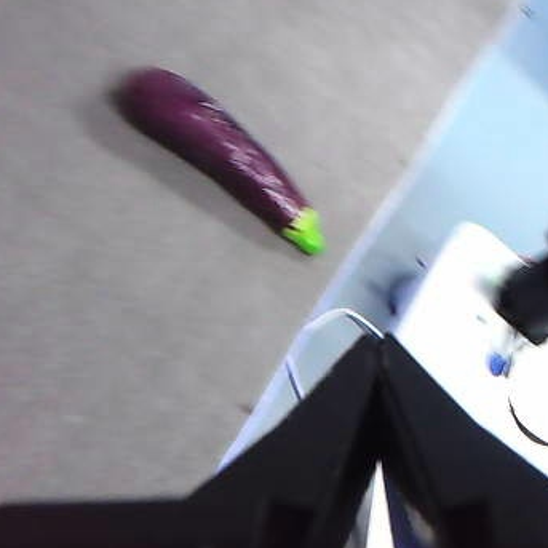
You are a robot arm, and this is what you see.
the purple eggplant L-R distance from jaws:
0.109 metres left.
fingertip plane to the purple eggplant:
0.363 metres.
